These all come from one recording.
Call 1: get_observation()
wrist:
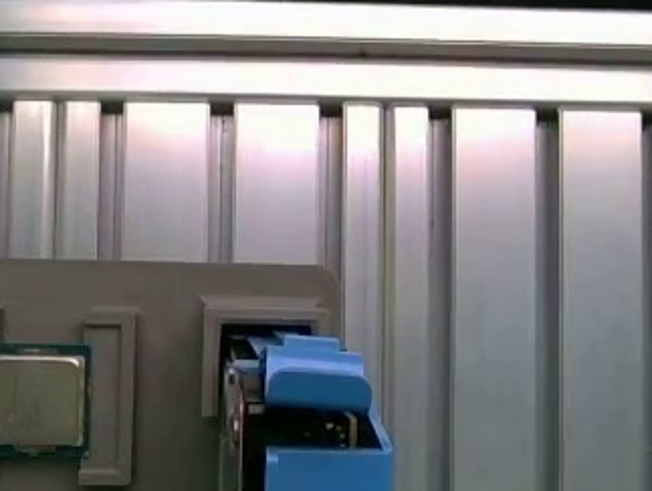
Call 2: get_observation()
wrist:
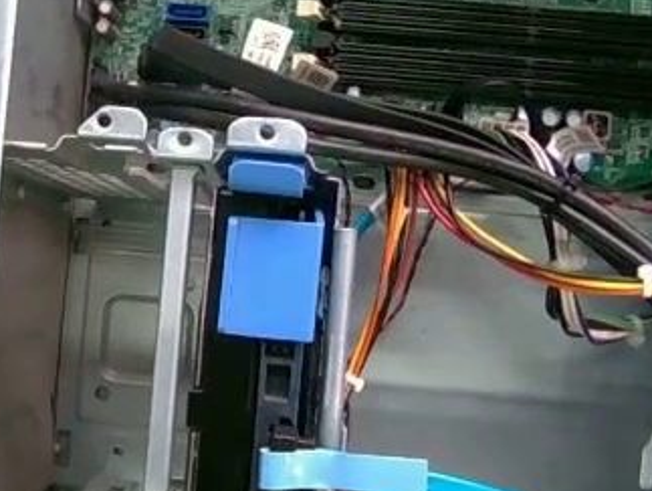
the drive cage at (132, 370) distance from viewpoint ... 12.7 in
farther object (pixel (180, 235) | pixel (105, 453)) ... Pixel (105, 453)
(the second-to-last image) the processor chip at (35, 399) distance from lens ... 10.0 in
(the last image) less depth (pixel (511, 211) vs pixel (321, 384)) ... Pixel (321, 384)
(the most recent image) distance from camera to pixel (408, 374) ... 13.2 in
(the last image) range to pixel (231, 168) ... 6.7 in
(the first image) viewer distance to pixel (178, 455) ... 10.6 in
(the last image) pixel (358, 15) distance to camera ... 12.3 in
